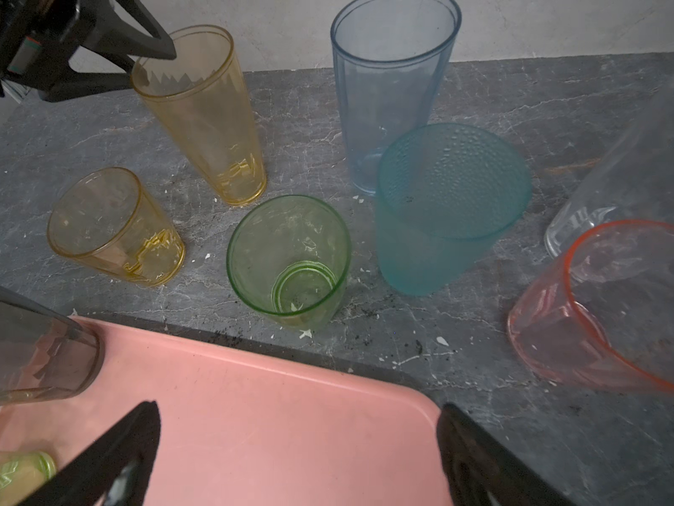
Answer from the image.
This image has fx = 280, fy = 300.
Tell me how far into the scene the pink tray near (261, 429) sits, measured from the camera. Reply in plain English.
The camera sees the pink tray near (261, 429) at a depth of 8.5 inches.

Taking the spot at (468, 147) as the reference, how far behind it is the spot at (525, 120) in depth? Reply in plain English.
Behind the spot at (468, 147), at a greater camera distance, sits the spot at (525, 120), by 5.8 inches.

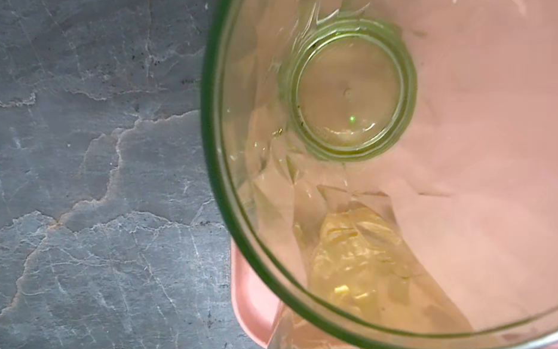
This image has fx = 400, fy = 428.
Tell me how far into the scene the spot at (341, 78) sits, measured from the camera. Reply in plain English.
The camera sees the spot at (341, 78) at a depth of 8.0 inches.

